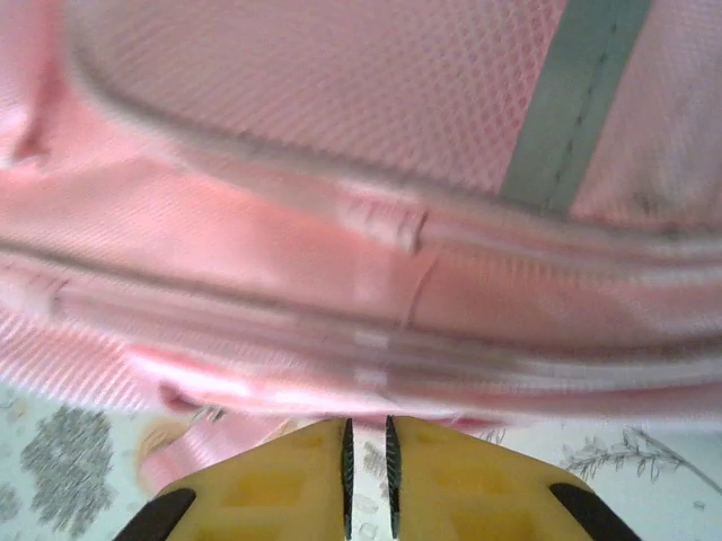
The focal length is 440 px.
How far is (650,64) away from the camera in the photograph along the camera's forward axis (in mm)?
65

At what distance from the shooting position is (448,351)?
0.087 meters

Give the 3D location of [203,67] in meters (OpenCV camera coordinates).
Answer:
(-0.026, -0.033, 0.071)

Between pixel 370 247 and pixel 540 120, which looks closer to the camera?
pixel 540 120

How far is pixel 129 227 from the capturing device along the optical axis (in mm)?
99

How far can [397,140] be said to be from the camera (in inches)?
2.63

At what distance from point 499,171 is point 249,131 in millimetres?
39

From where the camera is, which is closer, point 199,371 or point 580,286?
point 580,286

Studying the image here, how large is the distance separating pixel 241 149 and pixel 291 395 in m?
0.059

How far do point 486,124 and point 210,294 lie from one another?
2.64 inches

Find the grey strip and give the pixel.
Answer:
[575,102]

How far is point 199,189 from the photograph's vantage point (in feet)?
0.310

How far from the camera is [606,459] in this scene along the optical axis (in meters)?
0.158

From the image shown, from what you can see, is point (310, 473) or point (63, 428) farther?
point (63, 428)

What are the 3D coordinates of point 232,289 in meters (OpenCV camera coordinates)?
(-0.029, 0.004, 0.096)

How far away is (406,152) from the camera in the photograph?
0.219 feet

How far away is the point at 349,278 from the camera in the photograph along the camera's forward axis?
3.53 inches
